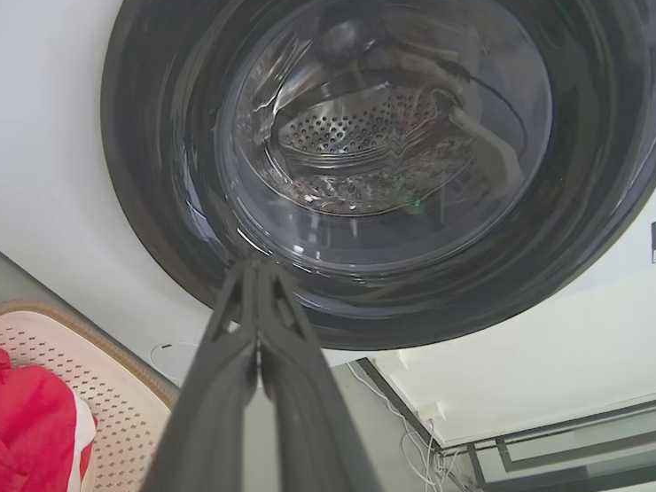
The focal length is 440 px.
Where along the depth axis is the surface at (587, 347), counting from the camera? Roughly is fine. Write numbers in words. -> One hundred forty-seven centimetres
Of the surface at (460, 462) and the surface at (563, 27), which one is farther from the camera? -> The surface at (460, 462)
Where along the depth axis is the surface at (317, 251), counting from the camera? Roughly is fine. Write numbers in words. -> Fifty centimetres
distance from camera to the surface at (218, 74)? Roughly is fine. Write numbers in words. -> Thirty-five centimetres
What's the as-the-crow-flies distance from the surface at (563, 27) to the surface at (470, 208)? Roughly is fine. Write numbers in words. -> Nineteen centimetres
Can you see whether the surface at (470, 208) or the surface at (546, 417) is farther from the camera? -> The surface at (546, 417)
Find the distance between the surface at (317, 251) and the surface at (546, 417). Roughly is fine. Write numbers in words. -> One hundred sixty centimetres
